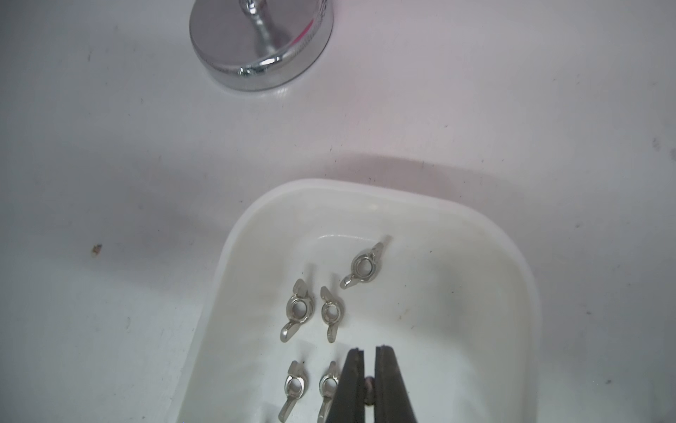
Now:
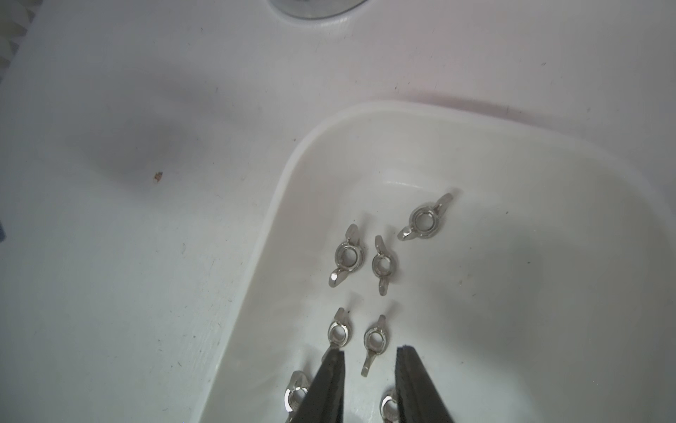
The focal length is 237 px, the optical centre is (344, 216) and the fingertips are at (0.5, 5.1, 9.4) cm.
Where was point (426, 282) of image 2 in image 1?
[372, 320]
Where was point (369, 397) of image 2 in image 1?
out of view
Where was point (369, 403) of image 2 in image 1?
out of view
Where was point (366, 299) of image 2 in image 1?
[318, 346]
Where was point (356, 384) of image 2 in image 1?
out of view
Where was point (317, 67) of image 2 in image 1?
[259, 134]
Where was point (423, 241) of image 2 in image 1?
[364, 285]
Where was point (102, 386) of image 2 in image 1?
out of view
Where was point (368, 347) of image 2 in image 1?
[324, 394]
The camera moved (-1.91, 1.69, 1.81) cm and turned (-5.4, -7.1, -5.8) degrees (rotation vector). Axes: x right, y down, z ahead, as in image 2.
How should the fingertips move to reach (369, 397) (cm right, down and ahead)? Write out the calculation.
Match in image 1: out of view, so can't triangulate
Depth ≈ 13.1 cm
Right of the camera ≈ 1.4 cm
Down from the camera ≈ 9.3 cm
From the fingertips = (right, down, depth) − fingertips = (1.4, 9.3, 13.1) − (0.5, 5.1, 9.4) = (0.9, 4.2, 3.7) cm
If I closed now, would that point be between the fingertips? no
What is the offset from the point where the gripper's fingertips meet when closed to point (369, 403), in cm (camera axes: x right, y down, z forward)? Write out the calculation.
Match in image 1: out of view, so can't triangulate
Depth ≈ 13.0 cm
Right of the camera ≈ 1.4 cm
Down from the camera ≈ 9.6 cm
From the fingertips = (right, down, depth) − fingertips = (1.4, 9.6, 13.0) − (0.5, 5.1, 9.4) = (0.9, 4.5, 3.6) cm
If I closed now, would that point be between the fingertips? no
